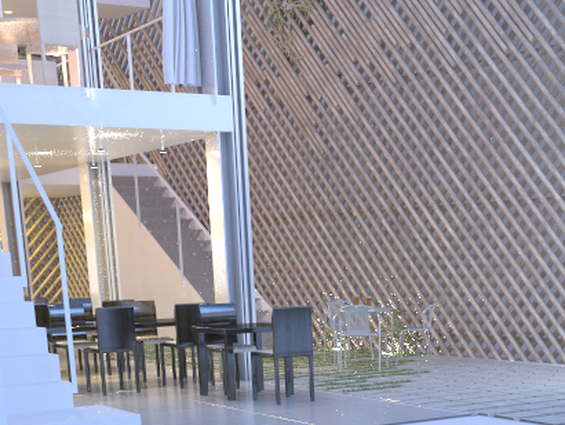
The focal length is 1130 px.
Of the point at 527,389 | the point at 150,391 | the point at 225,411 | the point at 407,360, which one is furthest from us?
the point at 407,360

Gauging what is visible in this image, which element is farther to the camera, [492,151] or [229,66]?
[492,151]

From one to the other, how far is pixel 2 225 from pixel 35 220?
2.97 metres

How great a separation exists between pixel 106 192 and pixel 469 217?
92.1 inches

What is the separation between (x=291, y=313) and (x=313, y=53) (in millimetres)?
3676

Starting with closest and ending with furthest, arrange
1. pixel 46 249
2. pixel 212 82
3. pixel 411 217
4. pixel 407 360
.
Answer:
pixel 212 82
pixel 407 360
pixel 411 217
pixel 46 249

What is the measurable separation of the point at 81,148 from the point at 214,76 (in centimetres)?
112

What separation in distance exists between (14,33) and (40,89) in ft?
2.48

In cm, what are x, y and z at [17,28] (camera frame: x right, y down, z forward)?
(-127, -81, 625)

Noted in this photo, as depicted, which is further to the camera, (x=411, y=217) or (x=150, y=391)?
(x=411, y=217)

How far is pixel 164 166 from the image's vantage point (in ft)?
33.2

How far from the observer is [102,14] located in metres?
10.5

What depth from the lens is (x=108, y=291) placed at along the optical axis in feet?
25.6

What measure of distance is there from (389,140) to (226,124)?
1.90 meters

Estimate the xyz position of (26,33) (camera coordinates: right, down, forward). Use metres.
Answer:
(-1.26, -0.81, 6.38)

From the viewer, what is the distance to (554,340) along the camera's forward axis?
21.7 ft

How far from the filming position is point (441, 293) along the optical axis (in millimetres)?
7394

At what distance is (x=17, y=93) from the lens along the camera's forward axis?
567 centimetres

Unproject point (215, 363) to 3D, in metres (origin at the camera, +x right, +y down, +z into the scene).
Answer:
(-0.42, 0.91, 7.23)

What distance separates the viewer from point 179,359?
19.2ft

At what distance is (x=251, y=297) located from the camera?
6189 millimetres

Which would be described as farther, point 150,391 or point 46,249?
point 46,249

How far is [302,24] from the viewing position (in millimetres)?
8683
